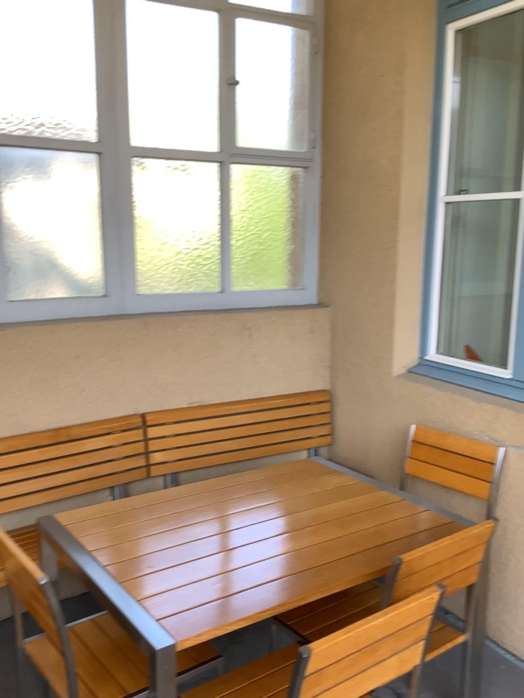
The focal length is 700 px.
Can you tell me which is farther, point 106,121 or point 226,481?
point 106,121

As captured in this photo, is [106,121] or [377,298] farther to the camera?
[377,298]

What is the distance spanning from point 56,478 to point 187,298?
1.07 meters

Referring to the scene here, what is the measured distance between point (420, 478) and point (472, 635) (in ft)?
2.53

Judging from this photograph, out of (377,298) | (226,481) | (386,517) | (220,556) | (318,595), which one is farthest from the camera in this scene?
(377,298)

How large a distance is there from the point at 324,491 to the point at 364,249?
1.44 m

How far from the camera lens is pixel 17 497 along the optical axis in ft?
9.65

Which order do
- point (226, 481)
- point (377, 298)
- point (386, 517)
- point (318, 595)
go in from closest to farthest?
point (318, 595)
point (386, 517)
point (226, 481)
point (377, 298)

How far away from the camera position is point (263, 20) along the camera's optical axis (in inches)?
138

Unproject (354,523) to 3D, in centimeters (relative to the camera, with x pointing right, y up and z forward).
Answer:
(30, -57, 225)

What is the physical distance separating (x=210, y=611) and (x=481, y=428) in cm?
160

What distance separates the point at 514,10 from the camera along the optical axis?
2813 millimetres

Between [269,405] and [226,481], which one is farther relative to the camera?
[269,405]

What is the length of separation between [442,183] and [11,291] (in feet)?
6.65

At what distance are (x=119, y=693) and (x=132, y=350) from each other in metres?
1.66

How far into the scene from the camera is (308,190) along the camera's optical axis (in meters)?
3.77

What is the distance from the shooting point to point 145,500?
2438 mm

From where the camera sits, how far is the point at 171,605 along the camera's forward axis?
172 centimetres

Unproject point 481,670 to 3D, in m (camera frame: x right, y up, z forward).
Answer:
(0.86, -1.26, 2.70)

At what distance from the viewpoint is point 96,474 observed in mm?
3136

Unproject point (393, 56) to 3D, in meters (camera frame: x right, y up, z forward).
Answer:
(0.60, 1.34, 3.21)

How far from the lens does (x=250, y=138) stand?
11.6ft

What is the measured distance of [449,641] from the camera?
6.90ft
